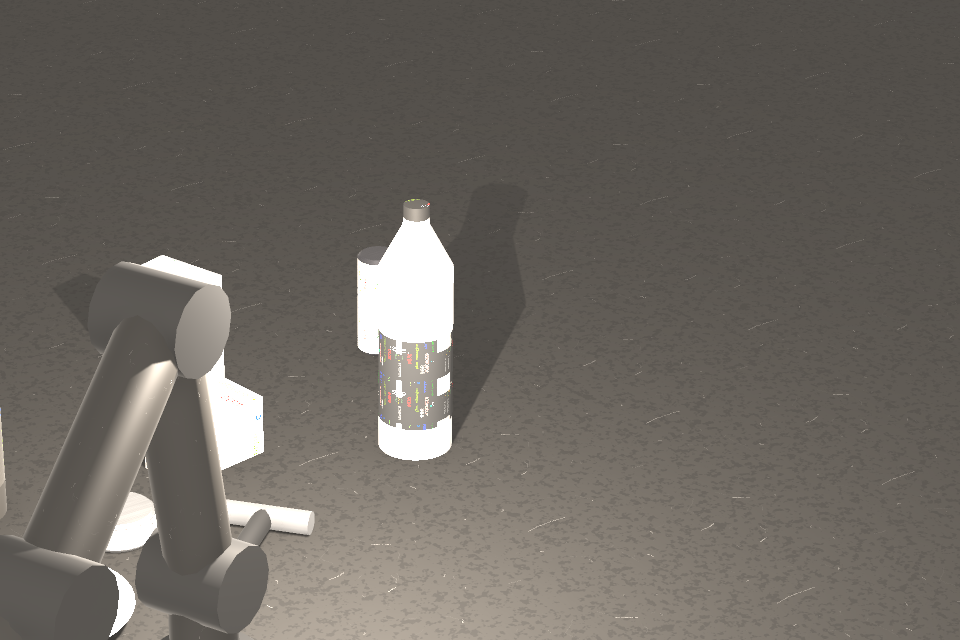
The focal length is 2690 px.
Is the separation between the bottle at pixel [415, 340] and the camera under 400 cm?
Yes.

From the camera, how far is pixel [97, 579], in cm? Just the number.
227

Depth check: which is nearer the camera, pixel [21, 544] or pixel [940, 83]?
pixel [21, 544]

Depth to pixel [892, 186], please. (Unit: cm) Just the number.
398

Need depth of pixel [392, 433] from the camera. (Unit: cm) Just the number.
319

